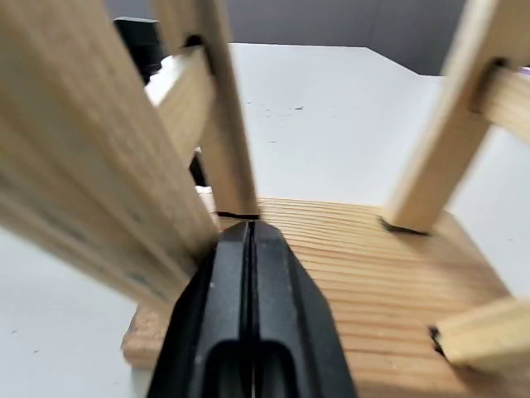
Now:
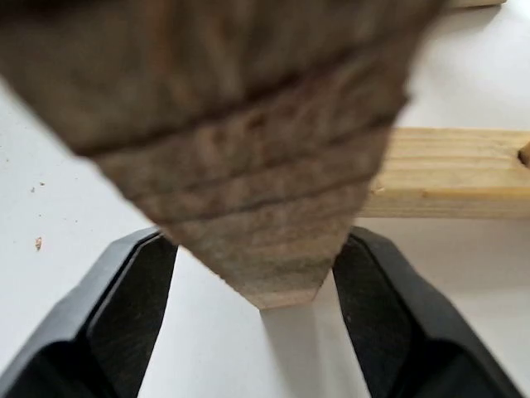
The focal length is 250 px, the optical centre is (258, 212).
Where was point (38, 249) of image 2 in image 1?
out of view
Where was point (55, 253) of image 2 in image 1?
out of view
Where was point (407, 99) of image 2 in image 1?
moved
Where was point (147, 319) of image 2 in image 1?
on the gripper
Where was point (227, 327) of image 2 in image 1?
out of view
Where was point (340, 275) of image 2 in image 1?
on the gripper
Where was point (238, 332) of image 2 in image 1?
out of view
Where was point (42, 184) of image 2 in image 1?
out of view
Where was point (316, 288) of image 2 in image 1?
out of view
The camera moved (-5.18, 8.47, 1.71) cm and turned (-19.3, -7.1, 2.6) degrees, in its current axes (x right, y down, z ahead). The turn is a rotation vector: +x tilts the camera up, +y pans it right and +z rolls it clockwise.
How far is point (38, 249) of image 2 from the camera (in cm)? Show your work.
In image 1: out of view, so can't triangulate
Depth ≈ 12.9 cm
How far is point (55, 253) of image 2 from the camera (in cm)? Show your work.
In image 1: out of view, so can't triangulate
Depth ≈ 12.7 cm
